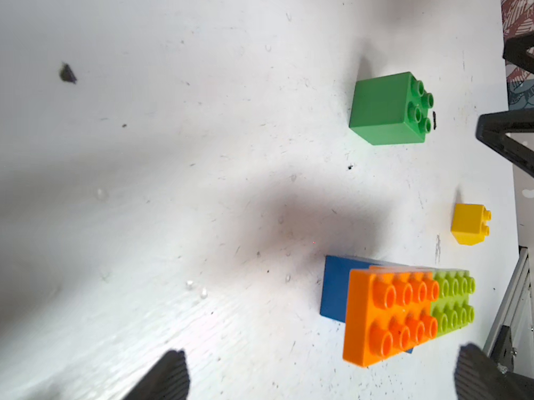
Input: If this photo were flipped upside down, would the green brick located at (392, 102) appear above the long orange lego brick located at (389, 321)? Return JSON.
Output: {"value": "no"}
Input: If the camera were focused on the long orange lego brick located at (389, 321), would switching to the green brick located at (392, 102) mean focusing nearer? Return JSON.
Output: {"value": "no"}
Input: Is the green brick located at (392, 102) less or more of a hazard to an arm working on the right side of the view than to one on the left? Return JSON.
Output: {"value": "more"}
